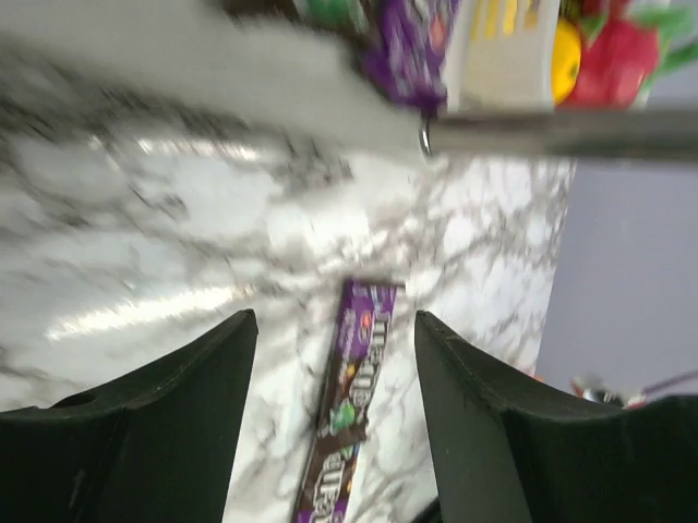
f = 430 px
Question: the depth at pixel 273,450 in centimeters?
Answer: 28.4

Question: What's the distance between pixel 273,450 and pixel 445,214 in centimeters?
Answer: 24.6

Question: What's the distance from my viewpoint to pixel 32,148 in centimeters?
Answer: 15.2

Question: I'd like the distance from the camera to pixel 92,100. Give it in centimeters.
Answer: 16.3

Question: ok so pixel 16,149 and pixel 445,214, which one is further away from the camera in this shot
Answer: pixel 445,214

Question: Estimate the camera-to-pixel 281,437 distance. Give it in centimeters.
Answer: 28.8

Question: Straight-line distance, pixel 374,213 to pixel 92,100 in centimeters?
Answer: 19.1

